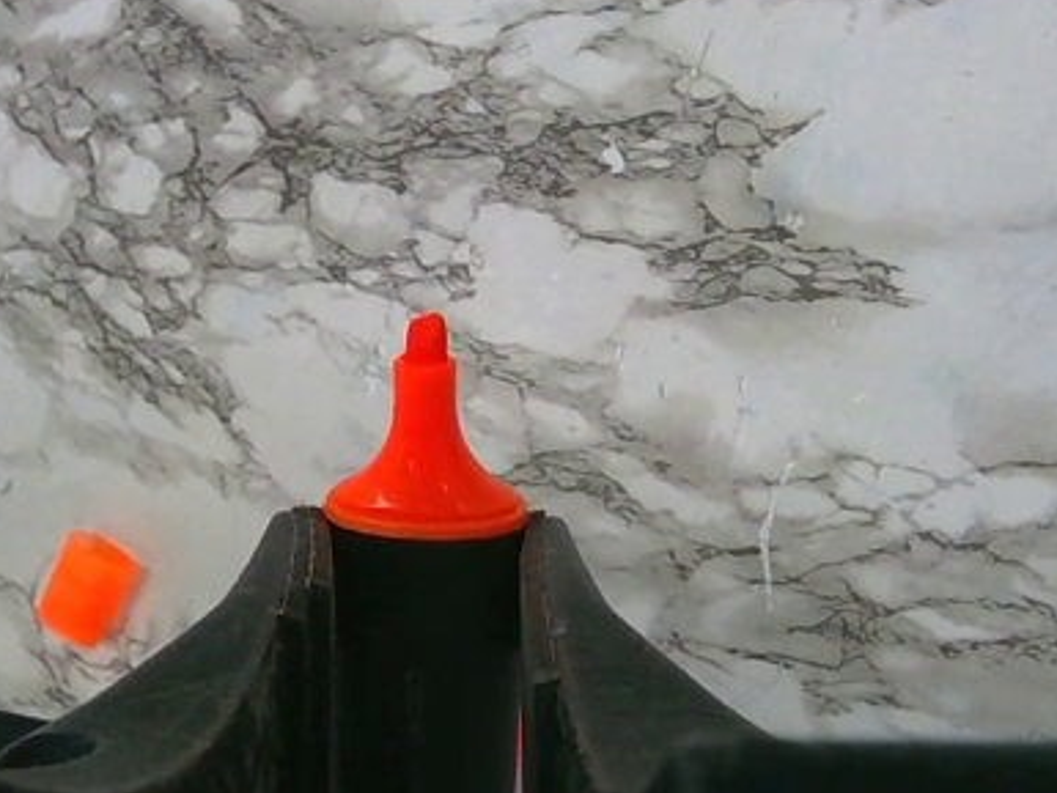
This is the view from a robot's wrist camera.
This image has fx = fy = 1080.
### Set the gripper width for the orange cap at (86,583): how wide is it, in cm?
3.0 centimetres

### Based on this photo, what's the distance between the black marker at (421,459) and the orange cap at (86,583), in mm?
257 millimetres

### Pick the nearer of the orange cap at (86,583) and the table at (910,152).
the table

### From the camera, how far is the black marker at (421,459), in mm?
136 millimetres

